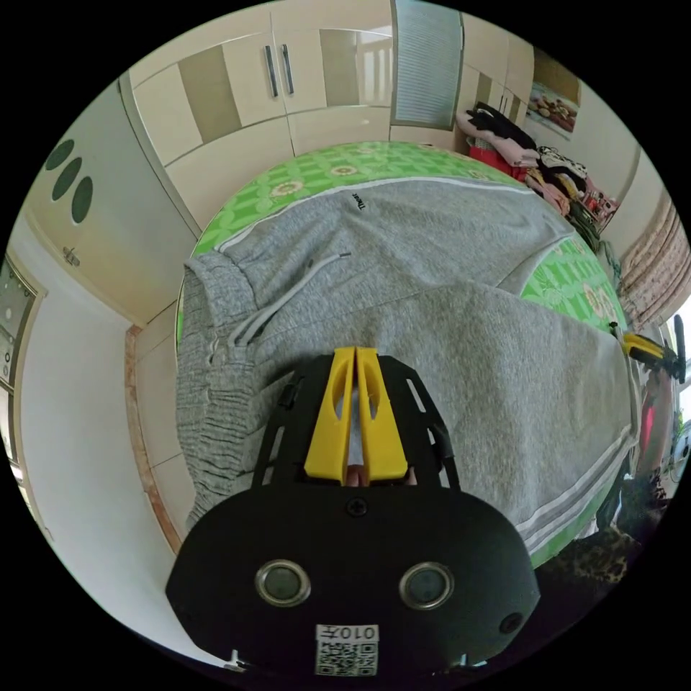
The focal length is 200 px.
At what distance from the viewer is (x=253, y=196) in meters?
0.367

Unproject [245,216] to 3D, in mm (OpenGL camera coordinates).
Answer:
(-213, 285, -333)

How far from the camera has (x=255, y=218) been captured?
1.078 ft

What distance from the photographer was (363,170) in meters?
0.399

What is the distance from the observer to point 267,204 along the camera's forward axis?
346mm

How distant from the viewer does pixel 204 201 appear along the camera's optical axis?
575 mm

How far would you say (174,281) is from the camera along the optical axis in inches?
48.96

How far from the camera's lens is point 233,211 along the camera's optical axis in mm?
349

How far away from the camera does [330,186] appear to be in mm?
366

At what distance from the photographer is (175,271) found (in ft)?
3.910
